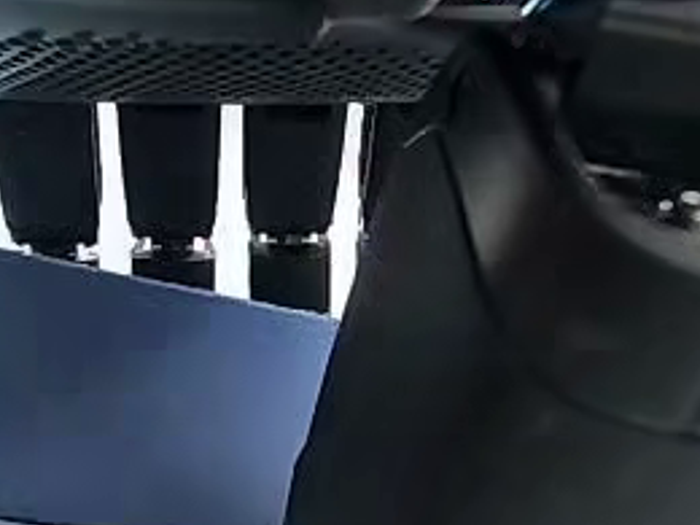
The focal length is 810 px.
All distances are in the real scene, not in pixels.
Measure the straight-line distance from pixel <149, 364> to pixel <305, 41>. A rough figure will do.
~0.04 m
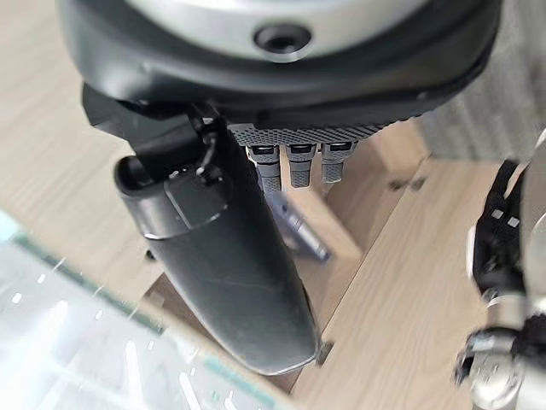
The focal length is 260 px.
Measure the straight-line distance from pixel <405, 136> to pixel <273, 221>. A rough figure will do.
~0.72 m
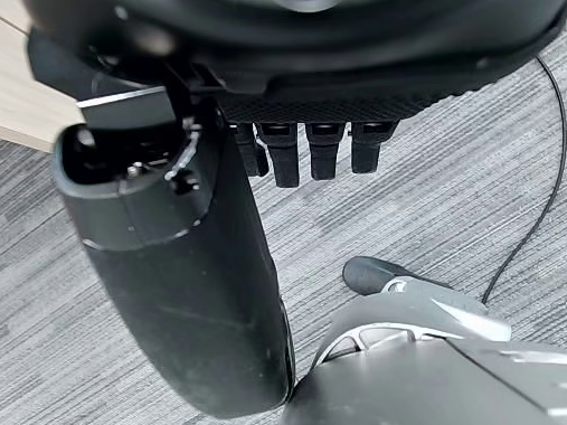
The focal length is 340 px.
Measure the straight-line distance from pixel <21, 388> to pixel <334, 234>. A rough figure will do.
~0.72 m
